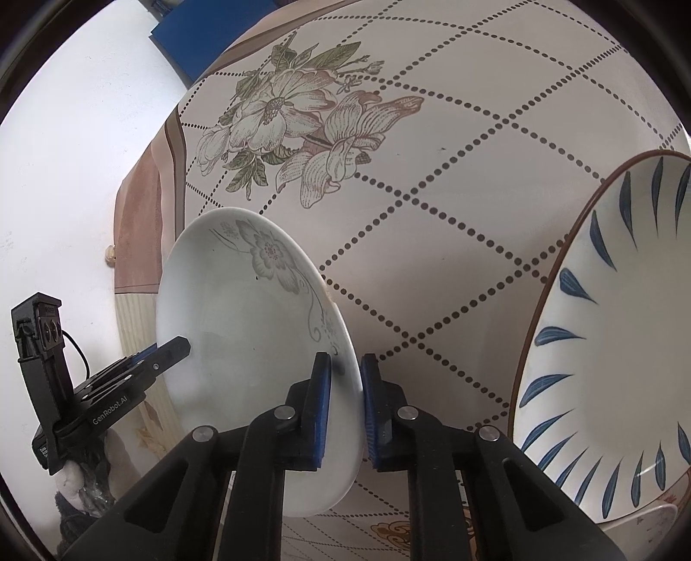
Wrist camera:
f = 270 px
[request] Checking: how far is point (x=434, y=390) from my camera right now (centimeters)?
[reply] roughly 12 cm
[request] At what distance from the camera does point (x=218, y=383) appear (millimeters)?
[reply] roughly 192 mm
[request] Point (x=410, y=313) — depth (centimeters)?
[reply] roughly 12 cm
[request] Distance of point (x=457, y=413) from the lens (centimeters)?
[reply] roughly 12 cm
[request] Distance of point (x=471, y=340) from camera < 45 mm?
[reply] no
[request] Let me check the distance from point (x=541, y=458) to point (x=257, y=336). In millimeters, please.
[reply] roughly 179 mm
